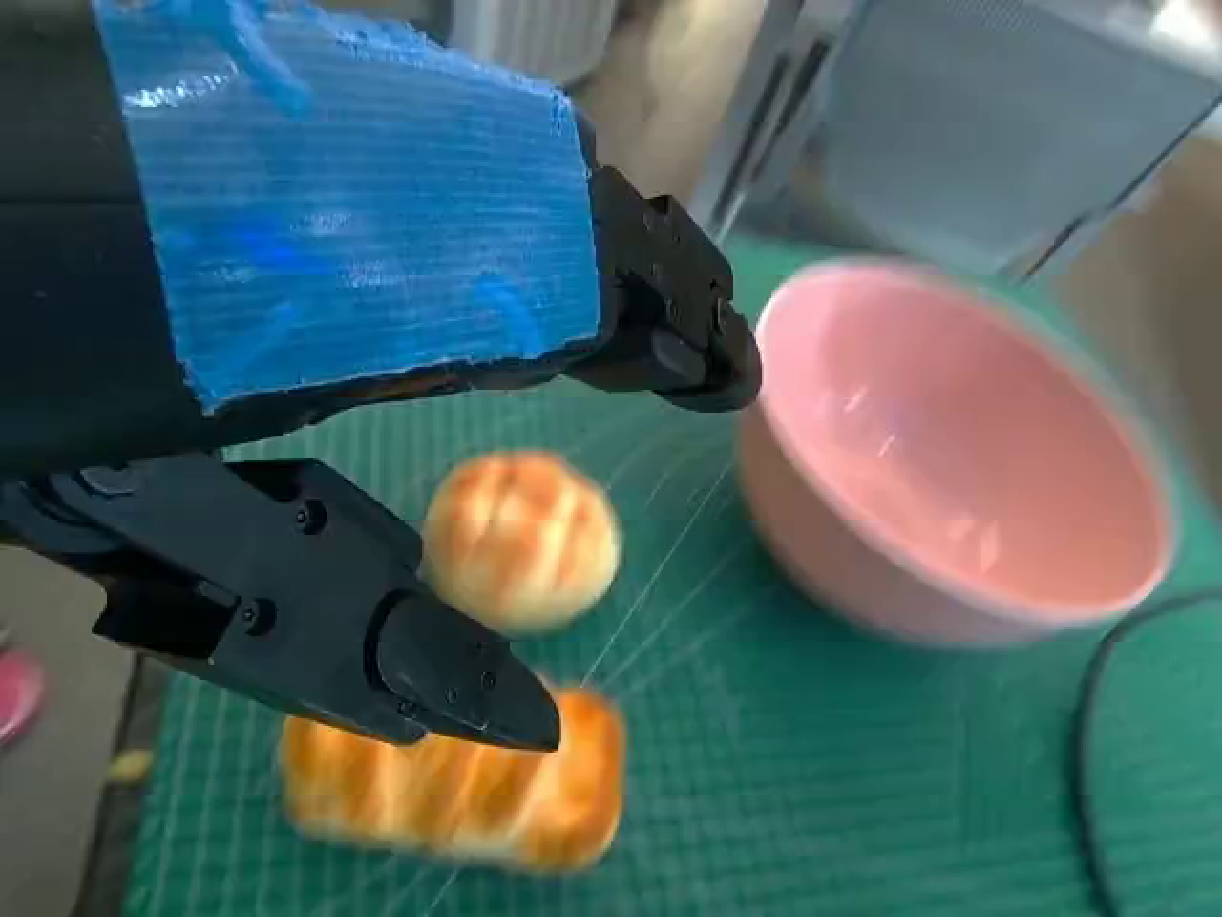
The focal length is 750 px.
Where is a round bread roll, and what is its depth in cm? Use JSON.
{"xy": [522, 543], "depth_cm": 28.1}
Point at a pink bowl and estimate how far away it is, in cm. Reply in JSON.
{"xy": [955, 449], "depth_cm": 40.8}
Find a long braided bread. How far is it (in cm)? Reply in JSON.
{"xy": [459, 788], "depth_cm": 21.9}
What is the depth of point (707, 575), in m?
0.350
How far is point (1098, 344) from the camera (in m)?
1.881
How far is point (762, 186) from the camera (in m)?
1.210
